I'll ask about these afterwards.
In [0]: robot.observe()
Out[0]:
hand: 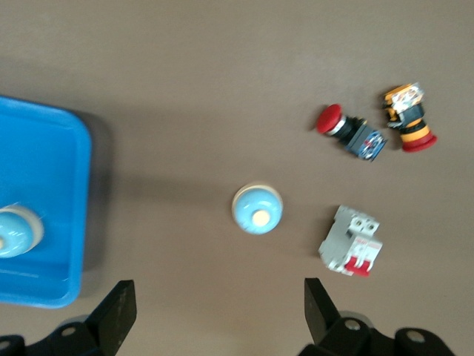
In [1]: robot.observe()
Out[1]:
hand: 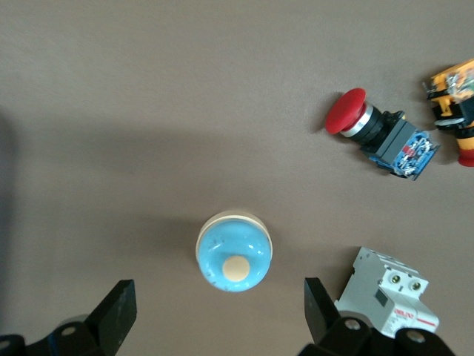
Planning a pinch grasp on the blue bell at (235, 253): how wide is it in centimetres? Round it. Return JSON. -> {"value_cm": 6}
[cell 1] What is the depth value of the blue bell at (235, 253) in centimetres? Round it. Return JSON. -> {"value_cm": 21}
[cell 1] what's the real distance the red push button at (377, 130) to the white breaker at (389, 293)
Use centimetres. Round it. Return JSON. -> {"value_cm": 12}
